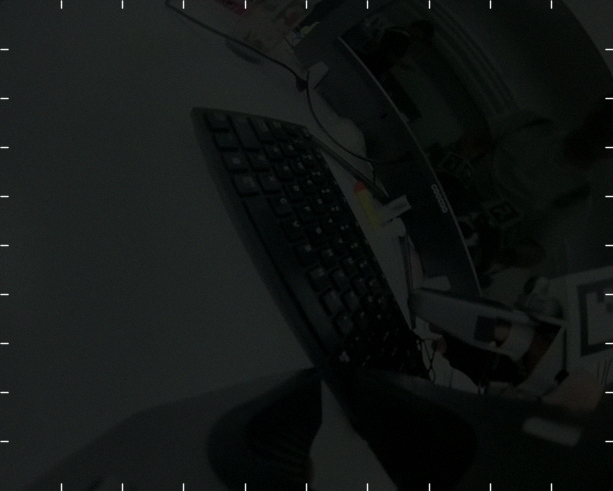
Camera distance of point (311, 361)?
12.0 cm.
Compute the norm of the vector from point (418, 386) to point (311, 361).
7.8 cm.
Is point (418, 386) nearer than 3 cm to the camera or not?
No.
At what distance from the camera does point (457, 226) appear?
23.6 cm.
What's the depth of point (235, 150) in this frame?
13.5 cm.
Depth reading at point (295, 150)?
17.9 cm.
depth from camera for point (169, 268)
9.3 cm.
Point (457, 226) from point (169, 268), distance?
32.5 cm.
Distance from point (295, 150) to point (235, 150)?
6.3 cm.
